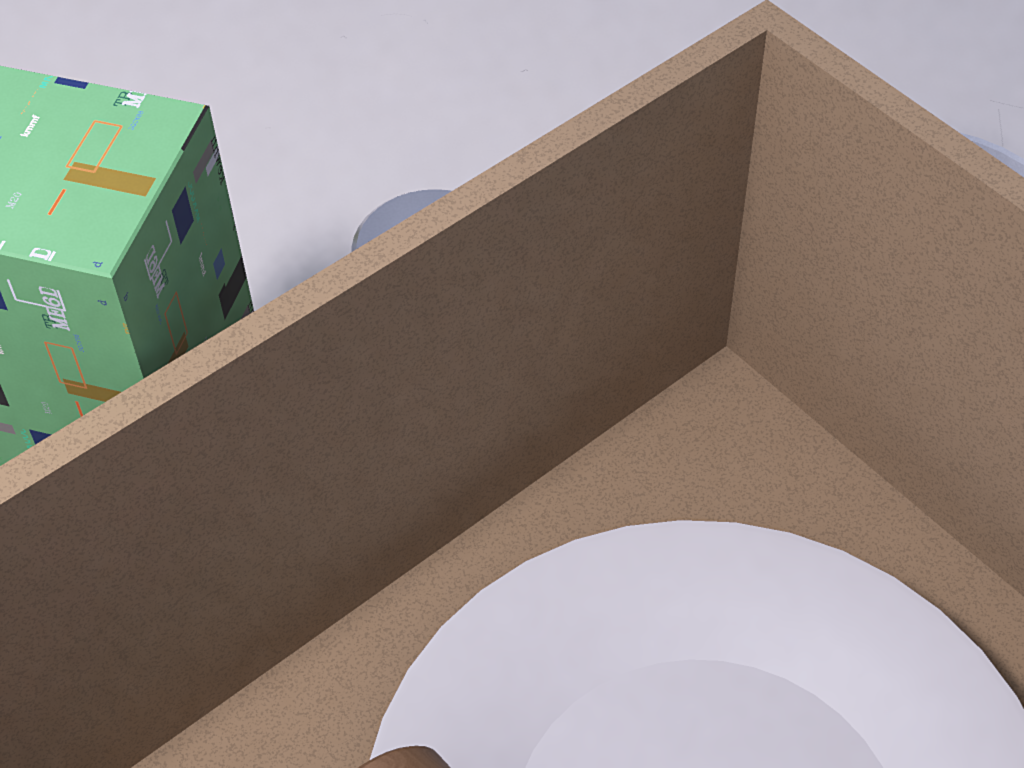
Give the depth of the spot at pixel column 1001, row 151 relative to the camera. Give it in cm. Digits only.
70.5

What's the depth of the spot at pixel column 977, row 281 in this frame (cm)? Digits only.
54.5

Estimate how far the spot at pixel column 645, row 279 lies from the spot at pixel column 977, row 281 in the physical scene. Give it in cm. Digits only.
12.2

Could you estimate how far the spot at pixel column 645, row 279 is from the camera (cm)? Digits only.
61.3

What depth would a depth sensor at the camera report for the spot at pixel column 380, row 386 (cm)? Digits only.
54.1

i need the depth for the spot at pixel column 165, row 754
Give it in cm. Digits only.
59.0

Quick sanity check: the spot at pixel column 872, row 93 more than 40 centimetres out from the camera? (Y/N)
Y.

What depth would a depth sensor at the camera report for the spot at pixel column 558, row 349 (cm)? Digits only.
60.3

